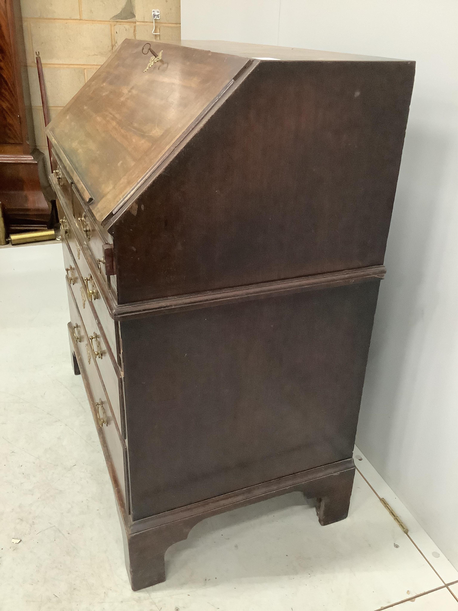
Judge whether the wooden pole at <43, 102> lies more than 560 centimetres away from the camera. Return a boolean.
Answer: false
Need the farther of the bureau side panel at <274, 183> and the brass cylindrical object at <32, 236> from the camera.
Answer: the brass cylindrical object
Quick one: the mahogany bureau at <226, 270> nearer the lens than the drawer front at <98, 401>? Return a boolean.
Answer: true
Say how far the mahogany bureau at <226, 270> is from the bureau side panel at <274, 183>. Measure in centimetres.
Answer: 17.1 centimetres
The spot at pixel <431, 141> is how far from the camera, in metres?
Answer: 1.561 metres
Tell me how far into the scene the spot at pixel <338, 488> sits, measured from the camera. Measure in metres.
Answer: 1.714 metres
